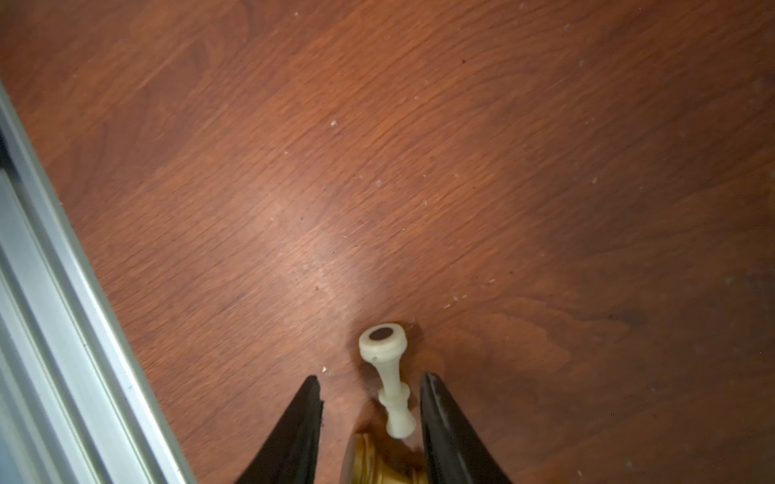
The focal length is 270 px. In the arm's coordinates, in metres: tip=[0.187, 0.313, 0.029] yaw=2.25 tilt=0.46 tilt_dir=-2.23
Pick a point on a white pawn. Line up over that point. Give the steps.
White pawn: at (383, 340)
Where the gripper would land: (380, 376)
Error right in the image: about 0.001 m
Error up in the image: about 0.014 m
Image right, in the arm's axes = (cos(yaw), sin(yaw)) = (cos(2.25), sin(2.25)) = (-0.628, 0.778)
Image up, in the arm's axes = (-sin(yaw), cos(yaw)) = (-0.778, -0.628)
Move = error right * image right + error up * image up = 0.001 * (-0.628, 0.778) + 0.014 * (-0.778, -0.628) = (-0.012, -0.008) m
Goal = tip + move = (0.187, 0.313) + (-0.012, -0.008) = (0.175, 0.305) m
Distance to move = sqrt((-0.012)^2 + (-0.008)^2) = 0.014 m
Lined up to begin with (within 0.02 m)? 0.014 < 0.02, so yes
